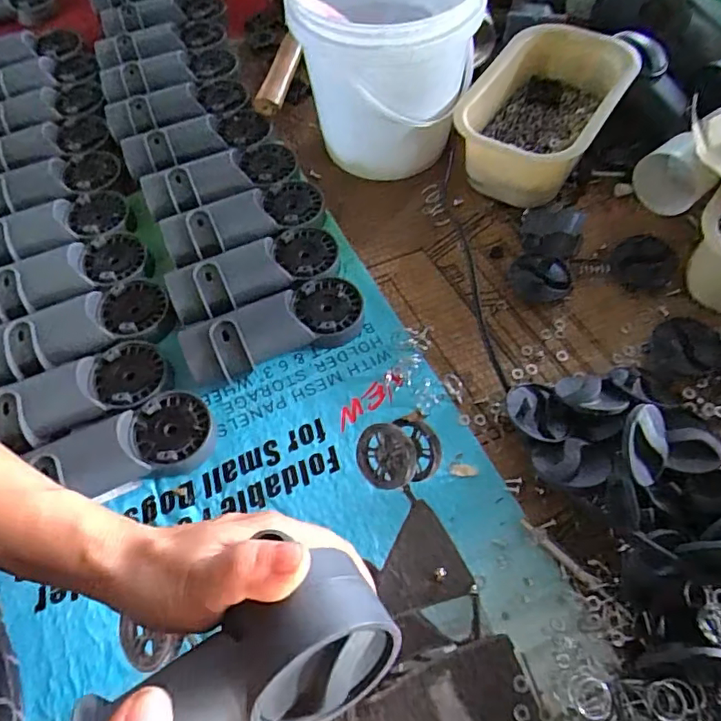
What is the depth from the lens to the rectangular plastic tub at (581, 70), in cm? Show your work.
Opposite edges: (589, 29), (479, 193)
Real span parallel to the image plane: about 20.7 cm
Span in pixels = sqrt((589 - 479)^2 + (193 - 29)^2) = 197 px
Focal length: about 550 px
Distance = focal length * real span / span in pixels = 550 * 20.7 / 197 = 57.8 cm
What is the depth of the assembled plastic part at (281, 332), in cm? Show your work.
Opposite edges: (181, 361), (362, 299)
Real span parallel to the image plane: about 17.1 cm
Span in pixels = sqrt((362 - 181)^2 + (361 - 299)^2) = 191 px
Distance = focal length * real span / span in pixels = 550 * 17.1 / 191 = 49.2 cm
